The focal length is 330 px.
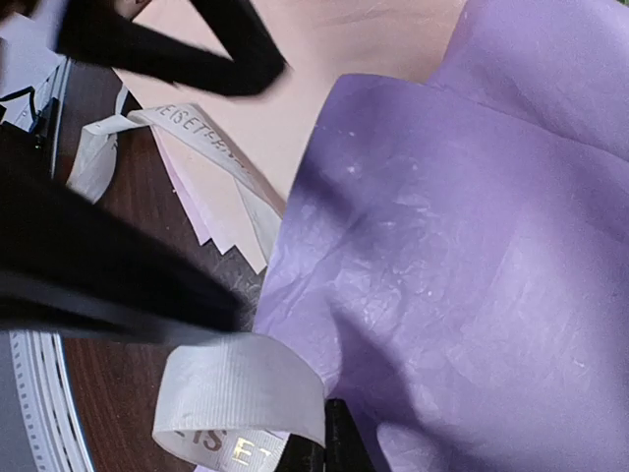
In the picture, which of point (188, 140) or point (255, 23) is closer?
point (255, 23)

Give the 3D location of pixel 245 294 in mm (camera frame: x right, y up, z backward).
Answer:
(-38, -31, -165)

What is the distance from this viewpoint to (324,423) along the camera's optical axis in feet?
0.249

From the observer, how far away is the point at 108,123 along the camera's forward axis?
213 millimetres

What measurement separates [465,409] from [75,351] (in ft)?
0.888

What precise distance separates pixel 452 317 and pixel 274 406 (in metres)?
0.056

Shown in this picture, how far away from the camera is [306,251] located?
0.362 ft

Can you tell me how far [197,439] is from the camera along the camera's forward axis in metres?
0.084

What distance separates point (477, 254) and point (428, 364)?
0.036 metres

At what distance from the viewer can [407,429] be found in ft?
0.296

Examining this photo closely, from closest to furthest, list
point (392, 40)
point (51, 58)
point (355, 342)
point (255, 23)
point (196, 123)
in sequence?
1. point (255, 23)
2. point (355, 342)
3. point (392, 40)
4. point (196, 123)
5. point (51, 58)

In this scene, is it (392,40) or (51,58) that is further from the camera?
(51,58)

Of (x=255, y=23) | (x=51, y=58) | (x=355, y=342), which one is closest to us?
(x=255, y=23)

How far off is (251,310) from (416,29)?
0.183m

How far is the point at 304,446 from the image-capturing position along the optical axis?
0.216ft

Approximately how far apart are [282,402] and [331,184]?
68mm

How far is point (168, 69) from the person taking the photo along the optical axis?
83 millimetres

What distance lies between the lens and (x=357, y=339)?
10.1 cm

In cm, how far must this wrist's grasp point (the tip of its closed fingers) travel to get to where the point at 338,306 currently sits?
3.4

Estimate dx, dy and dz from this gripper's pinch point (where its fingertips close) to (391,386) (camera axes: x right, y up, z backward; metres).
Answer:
(0.021, 0.007, -0.002)

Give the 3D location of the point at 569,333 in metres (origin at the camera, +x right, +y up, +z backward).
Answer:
(0.071, -0.028, -0.073)

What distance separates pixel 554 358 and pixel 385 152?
8.2 cm

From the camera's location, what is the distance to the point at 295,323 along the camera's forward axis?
109 mm

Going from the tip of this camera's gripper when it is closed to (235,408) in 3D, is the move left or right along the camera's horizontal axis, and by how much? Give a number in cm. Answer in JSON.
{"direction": "left", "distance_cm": 2.0}

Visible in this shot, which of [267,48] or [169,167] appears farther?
[169,167]

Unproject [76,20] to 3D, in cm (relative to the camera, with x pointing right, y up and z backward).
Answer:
(-7.1, 6.3, -6.5)

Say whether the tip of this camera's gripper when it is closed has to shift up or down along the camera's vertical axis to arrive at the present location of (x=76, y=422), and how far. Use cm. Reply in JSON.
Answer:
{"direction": "down", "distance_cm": 9.9}
